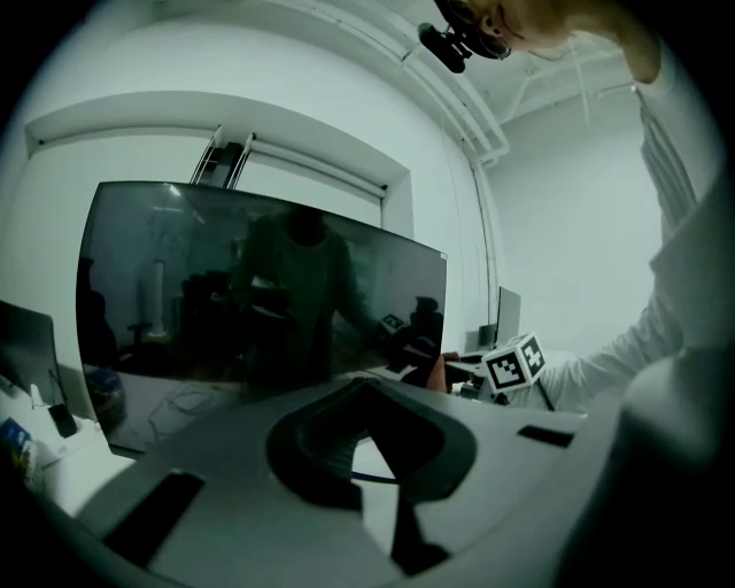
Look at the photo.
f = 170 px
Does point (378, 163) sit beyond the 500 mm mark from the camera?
yep
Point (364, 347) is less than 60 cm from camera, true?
yep
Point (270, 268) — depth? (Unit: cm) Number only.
18.6
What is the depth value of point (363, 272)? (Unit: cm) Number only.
25.4
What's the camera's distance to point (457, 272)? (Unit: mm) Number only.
967
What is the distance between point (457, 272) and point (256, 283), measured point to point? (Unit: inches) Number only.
41.2
